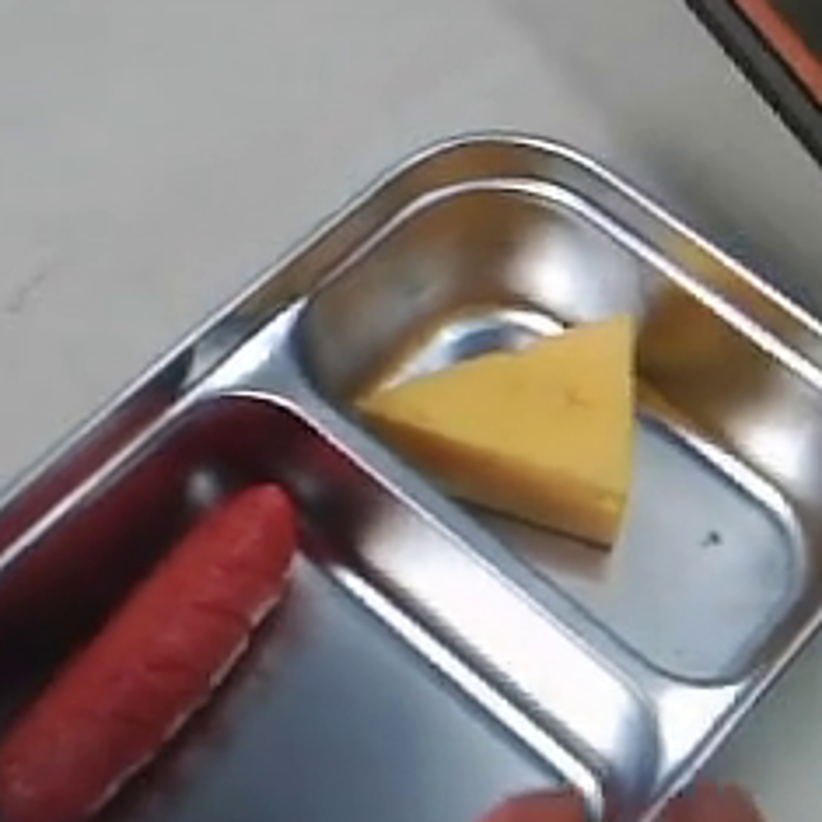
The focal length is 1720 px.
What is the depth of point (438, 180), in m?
0.423
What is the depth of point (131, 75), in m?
0.500
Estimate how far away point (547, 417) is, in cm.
41.6
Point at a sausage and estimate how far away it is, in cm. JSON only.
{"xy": [148, 669], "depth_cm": 38.6}
